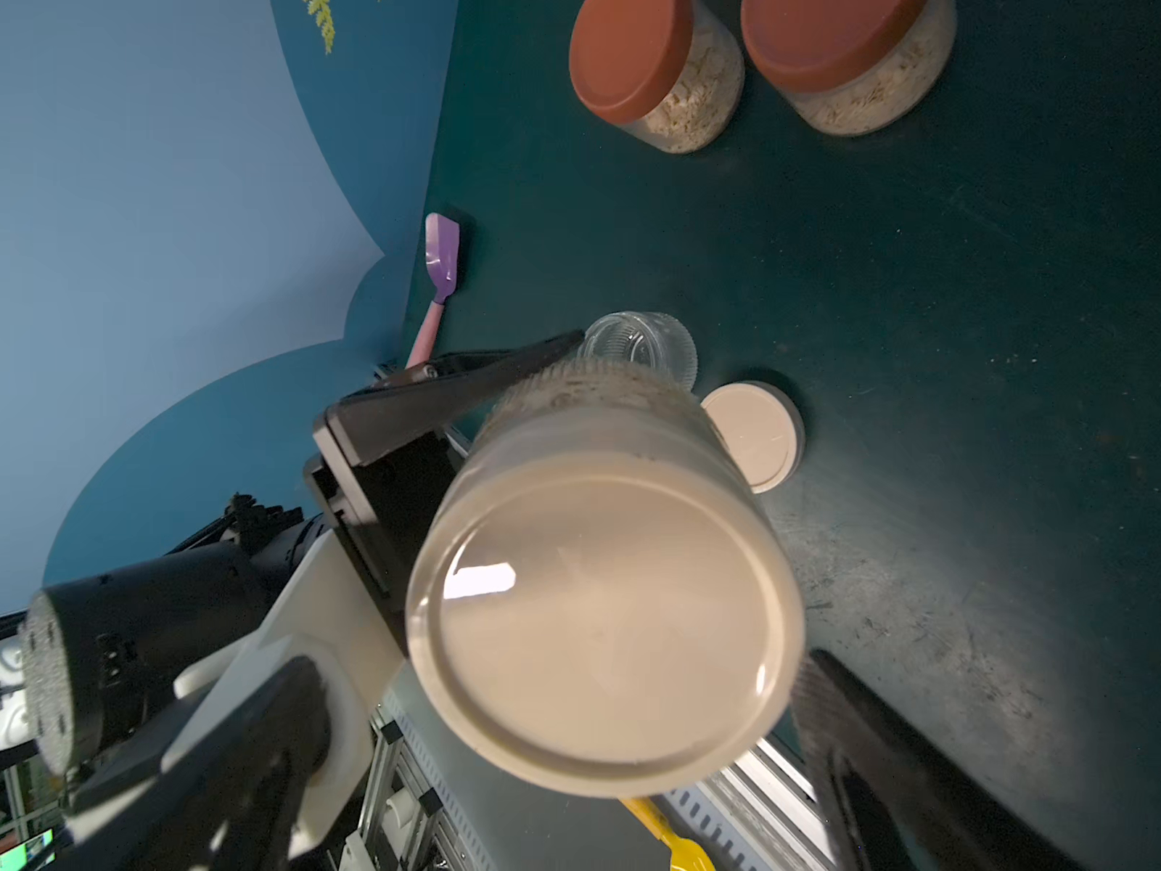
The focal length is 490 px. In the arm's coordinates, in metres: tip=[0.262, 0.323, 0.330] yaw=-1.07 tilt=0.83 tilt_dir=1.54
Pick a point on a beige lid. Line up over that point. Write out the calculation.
Beige lid: at (755, 415)
Where the gripper would land: (572, 669)
Offset right in the picture ≈ -0.073 m (measured in the arm's xy plane; from this camera angle, the point appears right of the landing spot)
Offset up in the picture ≈ 0.025 m
Picture right, in the arm's axes = (cos(yaw), sin(yaw)) = (cos(-1.07), sin(-1.07)) = (0.480, -0.877)
Picture up, in the arm's axes = (-sin(yaw), cos(yaw)) = (0.877, 0.480)
Move = offset right · picture right + offset up · picture up = -0.073 · (0.480, -0.877) + 0.025 · (0.877, 0.480) = (-0.013, 0.076) m
Goal = tip + move = (0.262, 0.323) + (-0.013, 0.076) = (0.249, 0.399) m
Length of the move = √((-0.013)² + 0.076²) = 0.077 m
Lined up already (within 0.02 m)? 0.077 ≥ 0.02, so no
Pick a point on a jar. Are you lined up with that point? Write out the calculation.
Jar: at (653, 52)
Where the gripper would land: (572, 669)
Offset right in the picture ≈ -0.103 m (measured in the arm's xy plane; from this camera angle, the point appears right of the landing spot)
Offset up in the picture ≈ 0.232 m
Picture right, in the arm's axes = (cos(yaw), sin(yaw)) = (cos(-1.07), sin(-1.07)) = (0.480, -0.877)
Picture up, in the arm's axes = (-sin(yaw), cos(yaw)) = (0.877, 0.480)
Move = offset right · picture right + offset up · picture up = -0.103 · (0.480, -0.877) + 0.232 · (0.877, 0.480) = (0.154, 0.202) m
Goal = tip + move = (0.262, 0.323) + (0.154, 0.202) = (0.416, 0.525) m
Length of the move = √(0.154² + 0.202²) = 0.254 m
Lined up (within 0.02 m)? 0.254 ≥ 0.02, so no
